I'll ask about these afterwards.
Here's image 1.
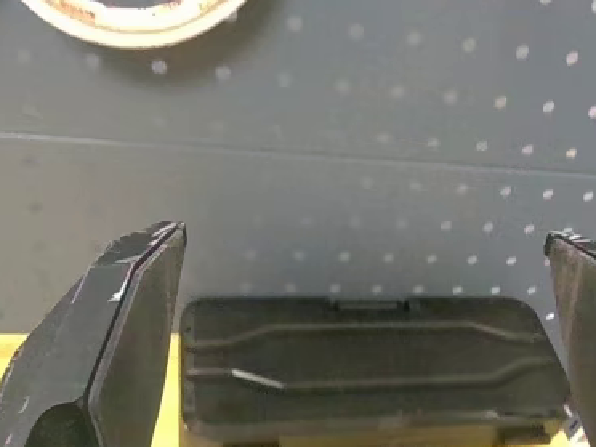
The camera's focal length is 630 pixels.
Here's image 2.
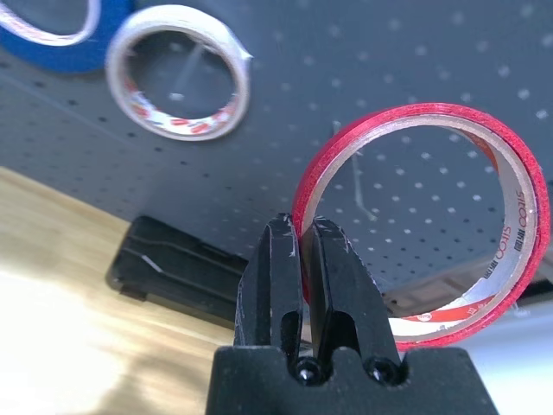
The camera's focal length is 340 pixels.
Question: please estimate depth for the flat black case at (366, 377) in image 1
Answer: That's 30cm.

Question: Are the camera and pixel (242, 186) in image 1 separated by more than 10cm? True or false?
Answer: True.

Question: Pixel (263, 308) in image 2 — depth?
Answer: 8cm or so.

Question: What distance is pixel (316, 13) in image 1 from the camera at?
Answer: It's about 23cm away.

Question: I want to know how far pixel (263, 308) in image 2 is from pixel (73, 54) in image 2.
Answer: Looks like 22cm.

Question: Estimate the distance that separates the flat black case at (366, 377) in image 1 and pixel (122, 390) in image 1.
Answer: About 22cm, straight-line.

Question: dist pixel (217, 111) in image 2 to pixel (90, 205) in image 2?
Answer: About 20cm, straight-line.

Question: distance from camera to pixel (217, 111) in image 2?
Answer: Close to 25cm.

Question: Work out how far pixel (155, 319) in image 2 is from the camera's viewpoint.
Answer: 37cm.

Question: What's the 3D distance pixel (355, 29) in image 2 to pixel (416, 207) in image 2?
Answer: Close to 17cm.

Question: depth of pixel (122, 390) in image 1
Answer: Approximately 9cm.

